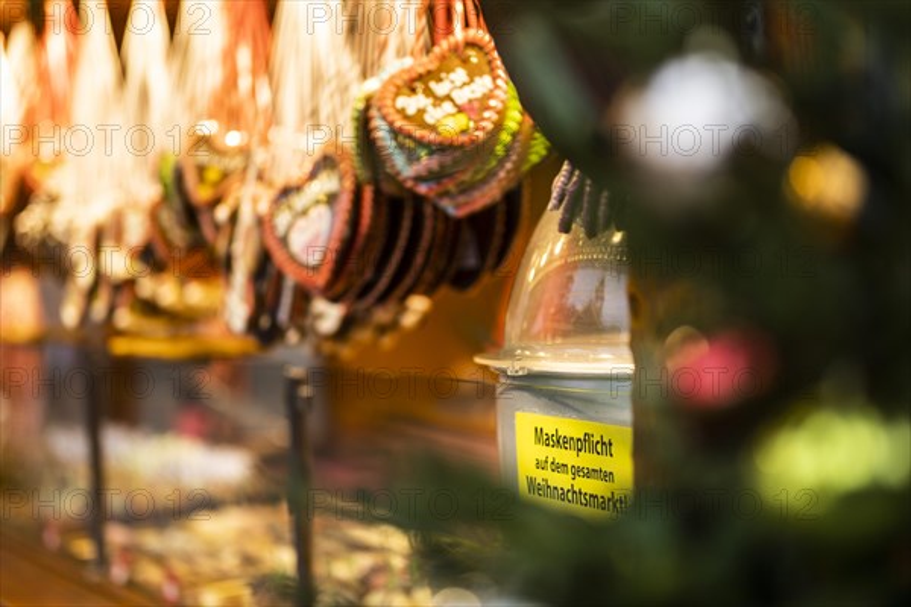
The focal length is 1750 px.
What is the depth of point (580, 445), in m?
2.529
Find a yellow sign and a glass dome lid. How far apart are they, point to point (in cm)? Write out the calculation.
Yellow sign: at (574, 463), depth ~ 254.0 cm
Glass dome lid: at (568, 307), depth ~ 252.9 cm
Offset in the image plane ~ 22.7 cm
Depth offset = 254.0 - 252.9 = 1.1 cm
Total distance = sqrt(offset in the image plane**2 + depth offset**2) = sqrt(22.7**2 + 1.1**2) = 22.7 cm
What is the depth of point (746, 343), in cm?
134.9
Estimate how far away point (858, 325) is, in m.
1.335
